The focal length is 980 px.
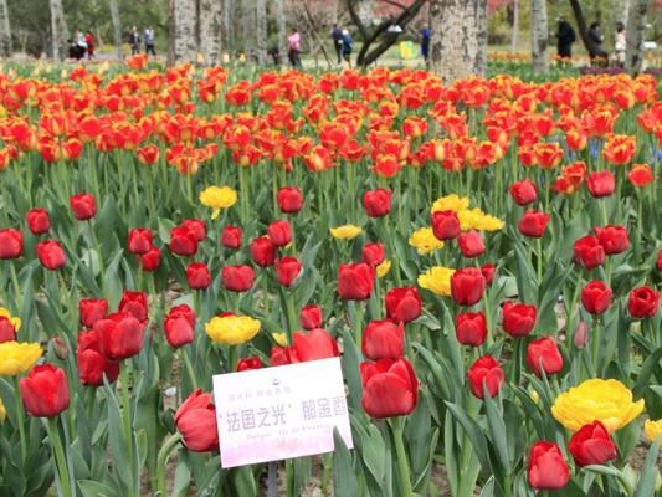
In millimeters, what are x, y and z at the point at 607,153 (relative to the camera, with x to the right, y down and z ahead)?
(1189, -408, 4140)

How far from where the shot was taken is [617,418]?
1673mm

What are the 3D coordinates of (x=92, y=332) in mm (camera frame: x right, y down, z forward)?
(-491, 173, 2048)

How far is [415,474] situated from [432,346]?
24.0 inches

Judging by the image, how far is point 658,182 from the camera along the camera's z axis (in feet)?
16.6

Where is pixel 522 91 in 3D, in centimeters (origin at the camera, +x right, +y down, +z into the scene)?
(126, -104, 639)

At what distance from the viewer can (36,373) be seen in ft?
5.86

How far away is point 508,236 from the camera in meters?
4.04

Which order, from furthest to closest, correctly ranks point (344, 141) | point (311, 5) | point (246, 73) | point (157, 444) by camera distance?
point (311, 5) > point (246, 73) > point (344, 141) > point (157, 444)

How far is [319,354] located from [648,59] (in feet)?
86.8

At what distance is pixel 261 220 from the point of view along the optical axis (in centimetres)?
473

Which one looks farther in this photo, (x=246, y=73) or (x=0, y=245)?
(x=246, y=73)

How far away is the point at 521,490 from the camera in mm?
1786

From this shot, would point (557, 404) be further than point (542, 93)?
No

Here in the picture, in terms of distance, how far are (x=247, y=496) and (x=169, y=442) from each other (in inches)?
13.1

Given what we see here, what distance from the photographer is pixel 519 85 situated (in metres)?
6.34

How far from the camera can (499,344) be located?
2.42 metres

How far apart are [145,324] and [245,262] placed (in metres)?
1.39

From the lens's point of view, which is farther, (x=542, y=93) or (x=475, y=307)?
(x=542, y=93)

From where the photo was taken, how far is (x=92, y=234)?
391 cm

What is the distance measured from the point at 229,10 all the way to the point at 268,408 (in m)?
26.0

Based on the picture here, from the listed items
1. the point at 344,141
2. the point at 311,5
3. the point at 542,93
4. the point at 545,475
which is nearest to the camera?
the point at 545,475

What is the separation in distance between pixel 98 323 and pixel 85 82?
558 centimetres
